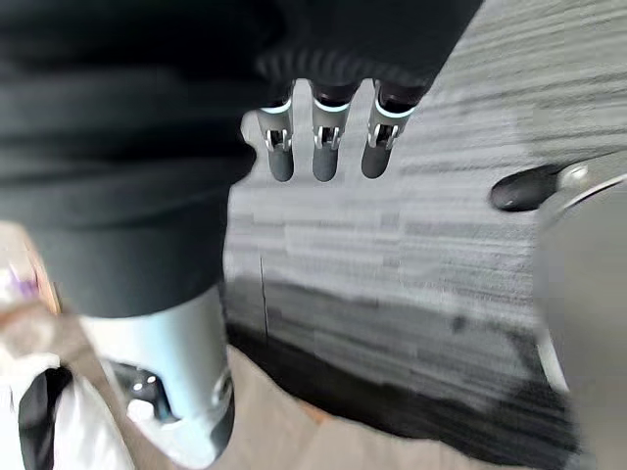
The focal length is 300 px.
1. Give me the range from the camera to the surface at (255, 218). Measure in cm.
approximately 91.4 cm
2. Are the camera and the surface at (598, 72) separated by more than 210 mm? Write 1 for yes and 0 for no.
1
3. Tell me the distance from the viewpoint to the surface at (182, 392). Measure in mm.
approximately 78 mm
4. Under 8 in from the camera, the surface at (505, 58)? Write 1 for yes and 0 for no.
0
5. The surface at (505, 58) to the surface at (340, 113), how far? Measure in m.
approximately 0.523 m
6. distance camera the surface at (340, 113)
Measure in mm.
approximately 139 mm
